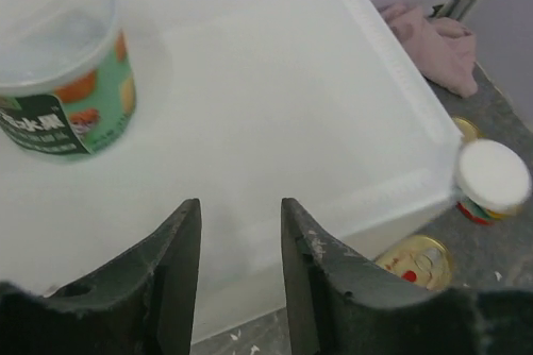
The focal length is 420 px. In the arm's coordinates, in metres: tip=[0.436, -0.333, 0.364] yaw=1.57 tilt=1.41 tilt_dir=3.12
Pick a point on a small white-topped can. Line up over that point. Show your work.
Small white-topped can: at (493, 175)
Where the gripper would land: (230, 243)
Offset right in the picture ≈ 0.128 m
Offset up in the picture ≈ 0.032 m
Picture right, in the arm's axes = (cos(yaw), sin(yaw)) = (cos(1.57), sin(1.57)) = (0.001, 1.000)
Picture up, in the arm's axes = (-sin(yaw), cos(yaw)) = (-1.000, 0.001)
Move = offset right × picture right + offset up × picture up = 0.128 × (0.001, 1.000) + 0.032 × (-1.000, 0.001) = (-0.032, 0.128) m
Goal = tip + move = (0.436, -0.333) + (-0.032, 0.128) = (0.404, -0.205) m
Distance to move = √((-0.032)² + 0.128²) = 0.132 m
Lined up before the move (within 0.02 m)? 0.132 ≥ 0.02, so no
